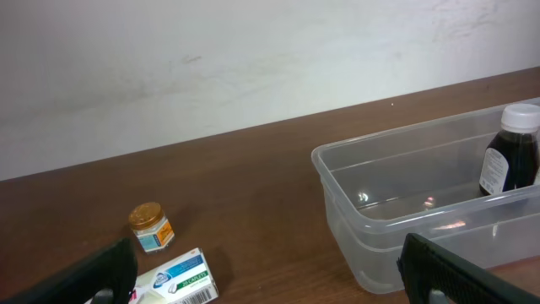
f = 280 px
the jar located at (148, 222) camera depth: 12 inches
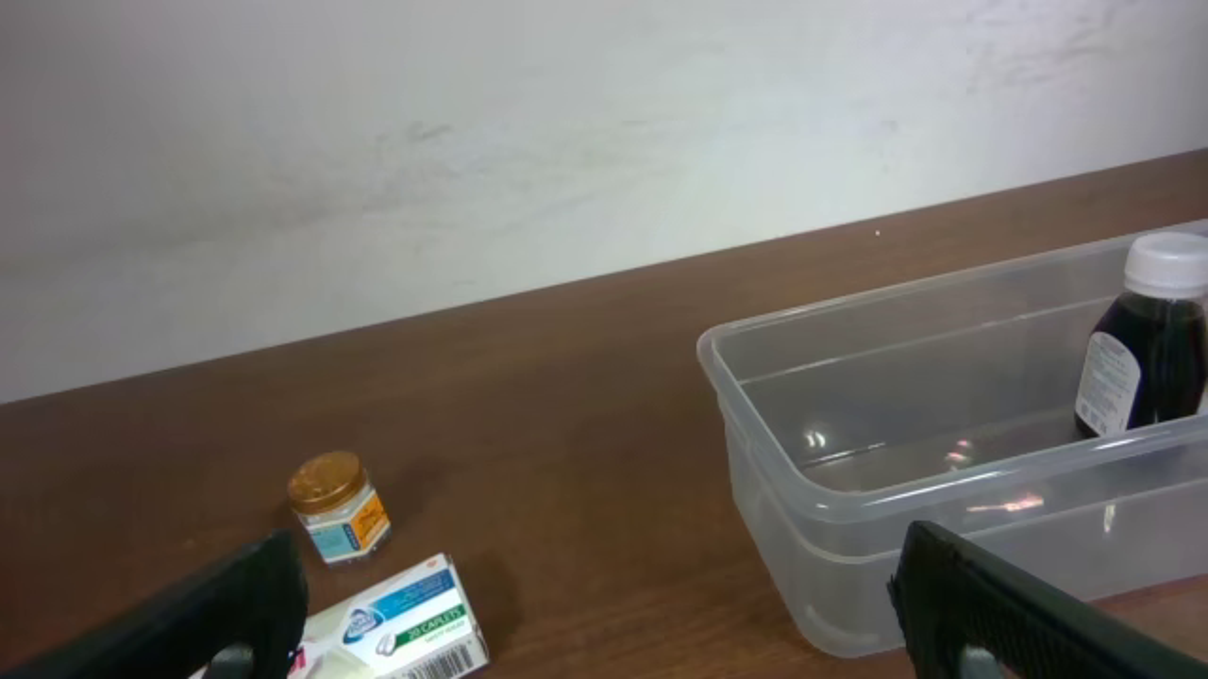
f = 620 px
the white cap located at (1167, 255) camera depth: 11 inches
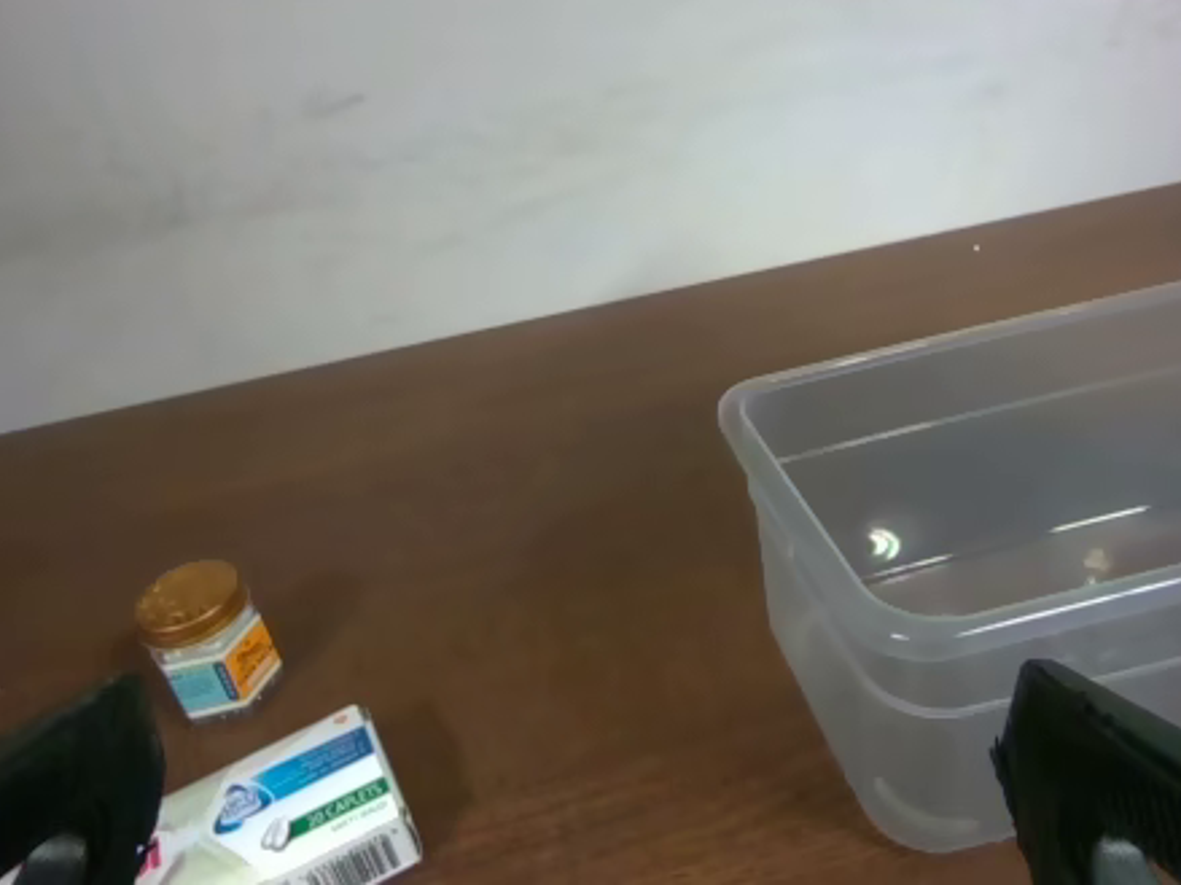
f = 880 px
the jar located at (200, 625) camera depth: 12 inches
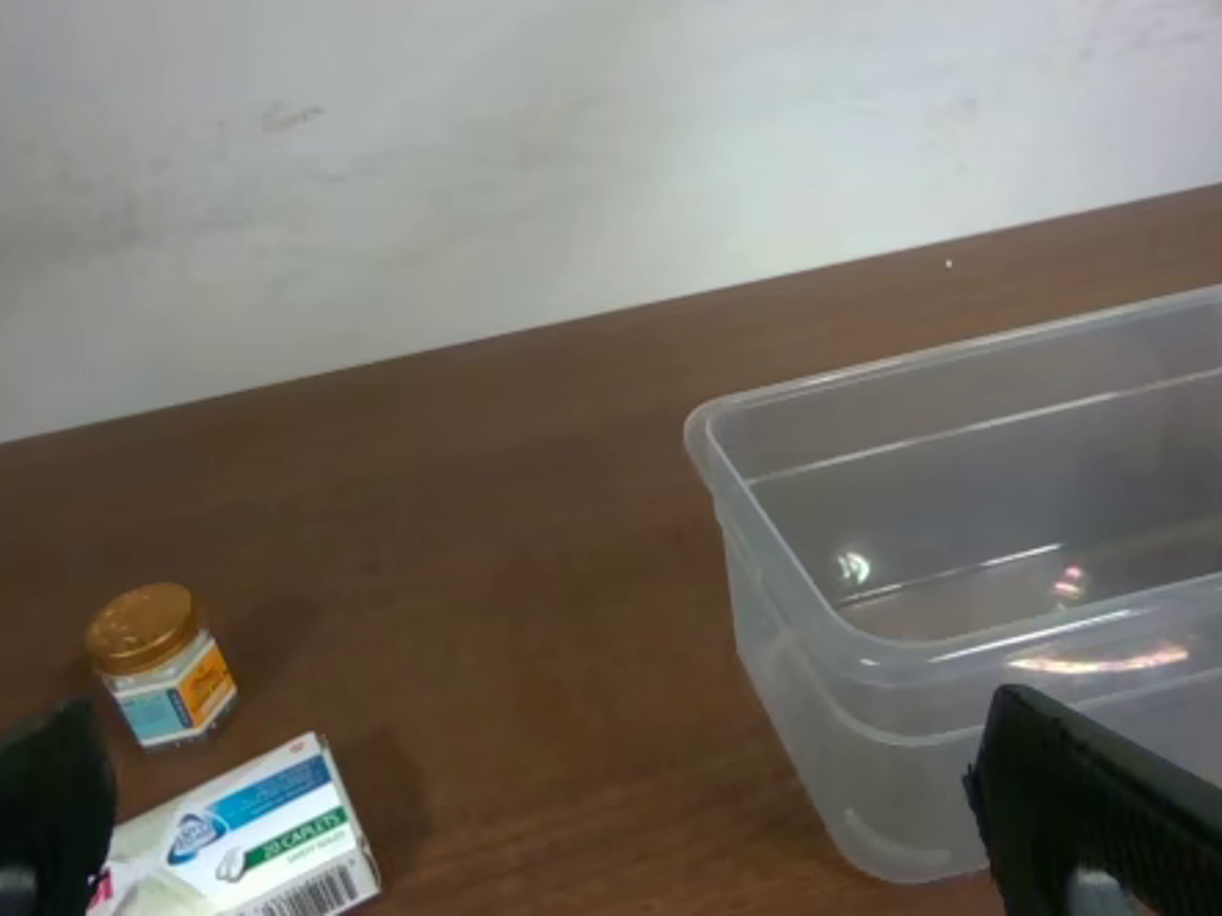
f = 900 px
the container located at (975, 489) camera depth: 13 inches
